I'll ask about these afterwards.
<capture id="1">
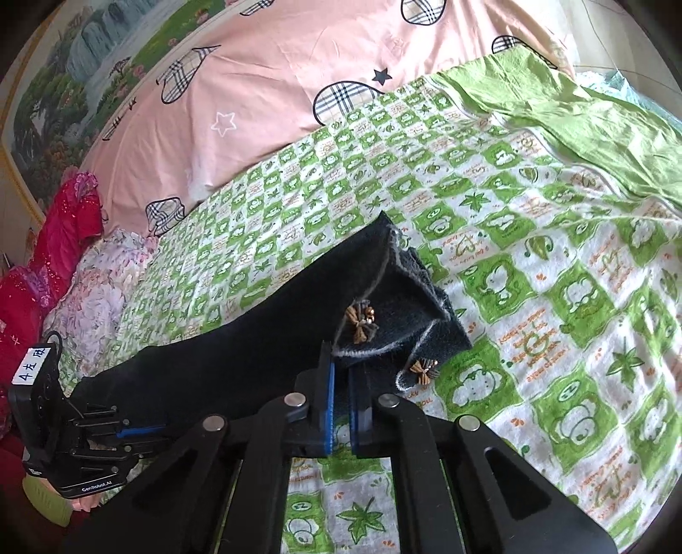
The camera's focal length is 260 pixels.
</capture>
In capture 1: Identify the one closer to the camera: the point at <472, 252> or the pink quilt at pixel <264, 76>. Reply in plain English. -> The point at <472, 252> is closer.
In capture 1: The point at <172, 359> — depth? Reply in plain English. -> The camera is 24.0 cm from the point at <172, 359>.
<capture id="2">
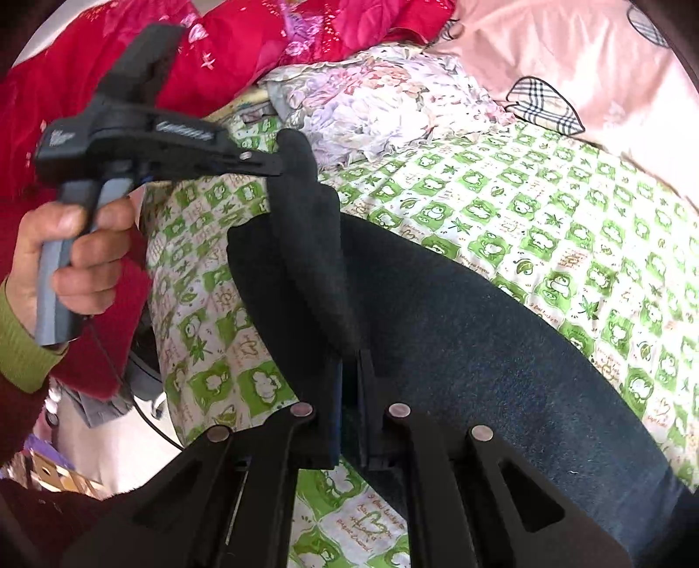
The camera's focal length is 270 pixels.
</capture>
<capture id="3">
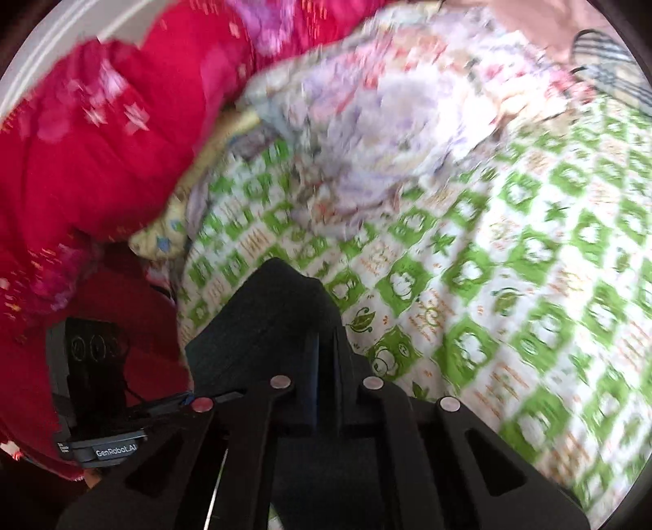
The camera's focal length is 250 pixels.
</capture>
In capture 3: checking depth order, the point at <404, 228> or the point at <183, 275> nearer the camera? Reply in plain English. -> The closer one is the point at <404, 228>.
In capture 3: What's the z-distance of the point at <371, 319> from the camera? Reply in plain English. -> 20.2 cm, roughly.
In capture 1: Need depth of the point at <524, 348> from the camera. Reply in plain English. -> About 11.2 cm.
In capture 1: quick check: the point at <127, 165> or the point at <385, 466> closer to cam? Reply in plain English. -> Should be the point at <385, 466>.
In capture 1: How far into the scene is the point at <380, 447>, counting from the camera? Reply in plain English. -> 6.5 cm.
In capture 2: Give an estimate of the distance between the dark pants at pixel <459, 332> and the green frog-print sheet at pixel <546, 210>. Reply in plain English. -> 22.3 cm or so.
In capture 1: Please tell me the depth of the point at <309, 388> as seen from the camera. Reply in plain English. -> Around 8.7 cm.
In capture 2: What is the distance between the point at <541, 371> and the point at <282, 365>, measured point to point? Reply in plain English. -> Around 17.9 cm.
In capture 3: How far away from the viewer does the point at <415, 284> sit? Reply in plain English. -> Roughly 19.8 cm.
